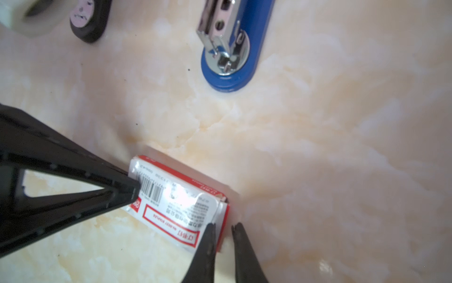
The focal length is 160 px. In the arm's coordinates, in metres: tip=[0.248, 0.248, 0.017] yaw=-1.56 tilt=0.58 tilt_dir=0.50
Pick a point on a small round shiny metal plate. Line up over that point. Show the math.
Small round shiny metal plate: at (225, 65)
Spot straight below the gripper: (226, 226)
Offset right in the image ≈ 0.002 m
Offset up in the image ≈ 0.095 m
Image right, in the arm's axes = (cos(yaw), sin(yaw)) = (cos(-1.56), sin(-1.56)) = (0.011, -1.000)
Image up, in the arm's axes = (-sin(yaw), cos(yaw)) = (1.000, 0.011)
Move = offset right * image right + offset up * image up = 0.002 * (0.011, -1.000) + 0.095 * (1.000, 0.011) = (0.095, -0.001) m
New position = tip + move = (0.248, 0.248) + (0.095, -0.001) = (0.343, 0.247) m
Length of the move = sqrt(0.095^2 + (-0.001)^2) = 0.095 m
Lined up already (within 0.02 m)? 0.095 >= 0.02, so no
